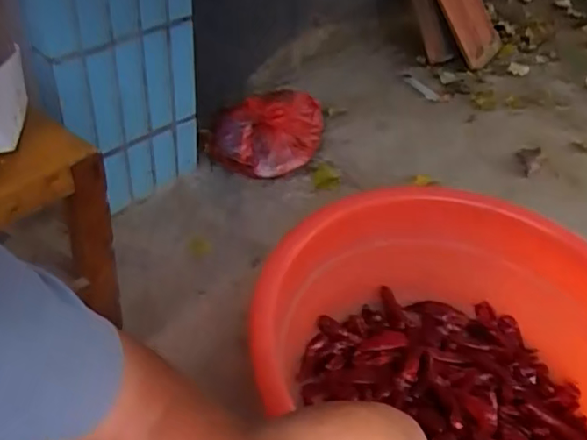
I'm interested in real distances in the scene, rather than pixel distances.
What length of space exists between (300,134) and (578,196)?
628 mm

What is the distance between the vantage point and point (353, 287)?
0.988m

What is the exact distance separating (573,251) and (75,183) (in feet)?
2.393

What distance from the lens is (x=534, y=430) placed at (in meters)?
0.814

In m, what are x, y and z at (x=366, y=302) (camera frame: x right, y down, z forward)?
(0.126, 0.143, 1.004)

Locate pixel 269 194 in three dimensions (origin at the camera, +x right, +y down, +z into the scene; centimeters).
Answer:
(-4.9, -5.4, 120.5)

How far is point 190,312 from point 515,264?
55.8 cm

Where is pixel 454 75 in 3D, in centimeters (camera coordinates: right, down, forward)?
(42.3, -37.8, 152.1)

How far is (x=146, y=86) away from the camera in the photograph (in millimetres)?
1055

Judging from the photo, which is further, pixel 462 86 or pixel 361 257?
pixel 462 86

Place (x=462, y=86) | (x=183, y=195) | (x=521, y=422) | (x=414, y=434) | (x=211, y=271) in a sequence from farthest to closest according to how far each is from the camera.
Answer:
(x=462, y=86) > (x=183, y=195) > (x=211, y=271) > (x=521, y=422) > (x=414, y=434)

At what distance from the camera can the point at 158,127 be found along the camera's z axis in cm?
109.9

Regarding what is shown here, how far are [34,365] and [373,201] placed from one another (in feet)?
2.287

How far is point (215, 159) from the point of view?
4.177 ft

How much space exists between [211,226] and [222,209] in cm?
4.1

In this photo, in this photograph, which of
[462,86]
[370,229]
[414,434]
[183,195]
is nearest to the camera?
[414,434]

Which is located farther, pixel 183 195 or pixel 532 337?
pixel 183 195

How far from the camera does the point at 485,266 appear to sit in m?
0.990

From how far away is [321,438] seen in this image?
36.8 cm

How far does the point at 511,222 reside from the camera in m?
0.944

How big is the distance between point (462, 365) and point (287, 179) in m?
0.523

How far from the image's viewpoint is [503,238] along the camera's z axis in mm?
962
